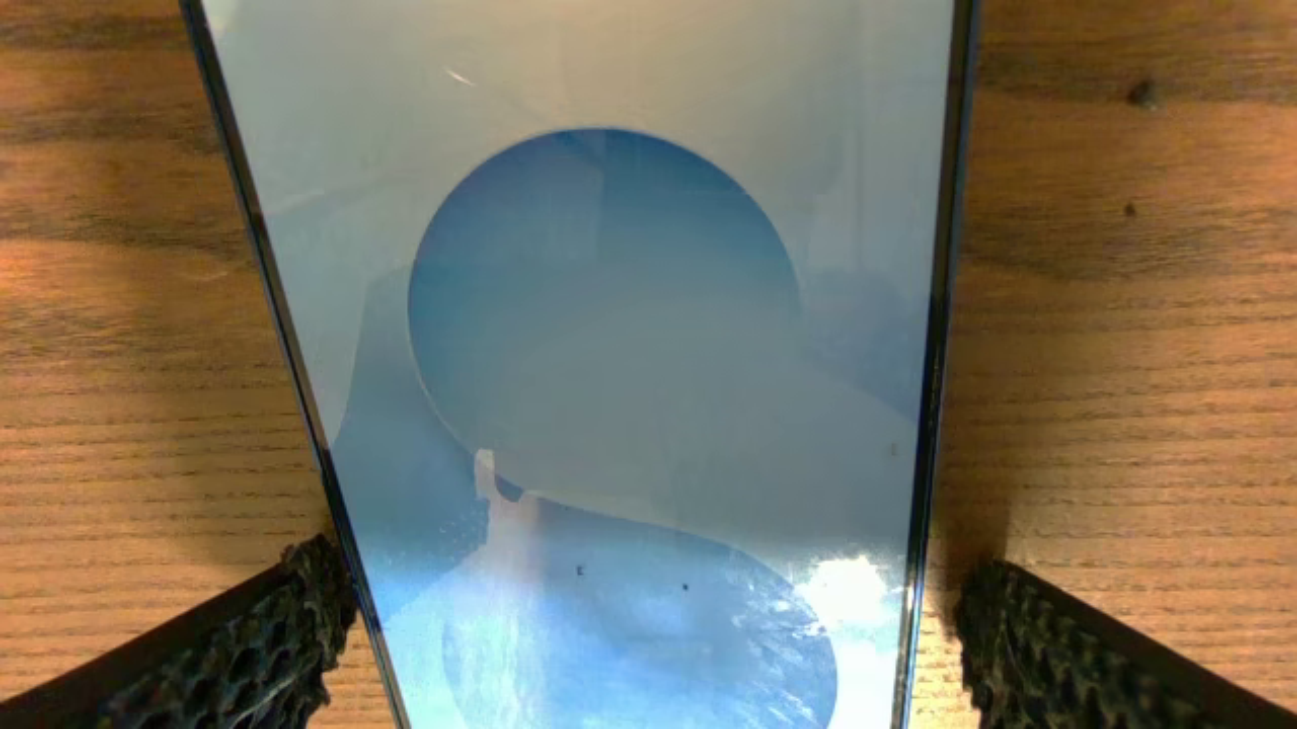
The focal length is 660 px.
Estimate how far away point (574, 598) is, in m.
0.088
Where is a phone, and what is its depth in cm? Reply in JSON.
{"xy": [600, 203], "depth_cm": 7.0}
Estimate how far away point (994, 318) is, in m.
0.080
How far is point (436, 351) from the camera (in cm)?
7.7
